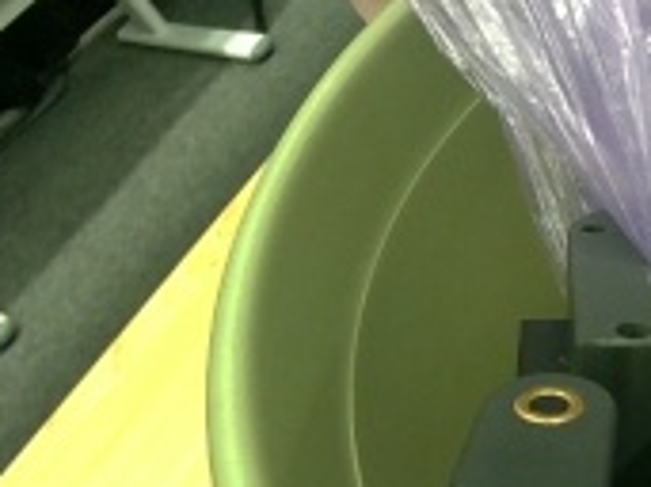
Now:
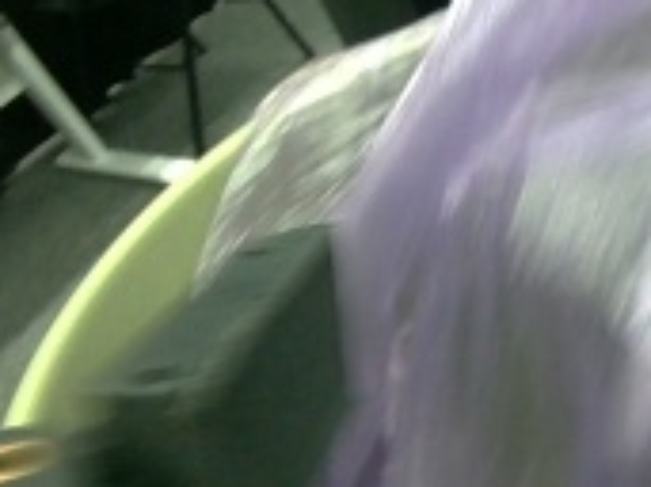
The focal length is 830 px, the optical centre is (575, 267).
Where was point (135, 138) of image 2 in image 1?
[193, 11]
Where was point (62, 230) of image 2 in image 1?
[129, 106]
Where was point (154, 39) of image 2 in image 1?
out of view
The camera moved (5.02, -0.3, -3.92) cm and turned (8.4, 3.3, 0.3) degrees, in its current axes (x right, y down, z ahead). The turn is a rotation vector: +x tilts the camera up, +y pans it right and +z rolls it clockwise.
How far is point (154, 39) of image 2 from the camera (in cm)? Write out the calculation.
Same point in image 1: out of view, so can't triangulate
Estimated depth: about 214.0 cm
